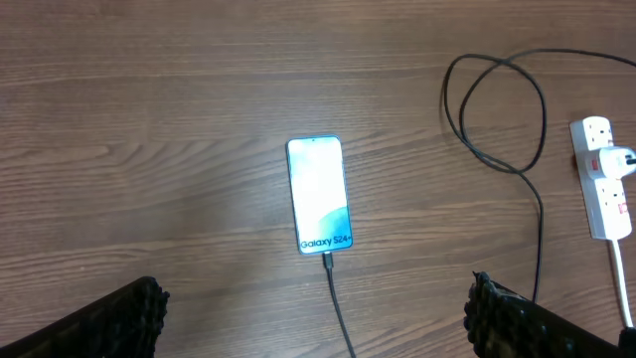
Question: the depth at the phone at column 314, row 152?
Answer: The camera is 447 mm from the phone at column 314, row 152.

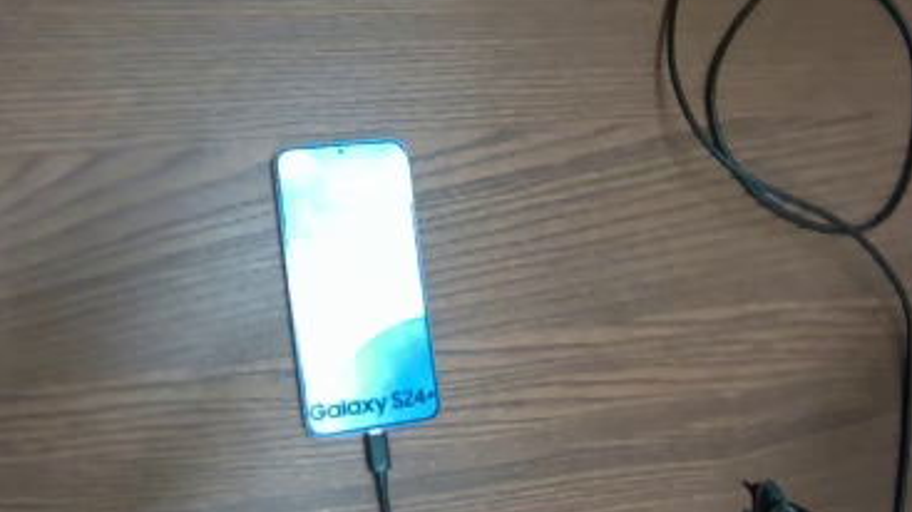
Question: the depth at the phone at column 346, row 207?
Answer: The camera is 446 mm from the phone at column 346, row 207.

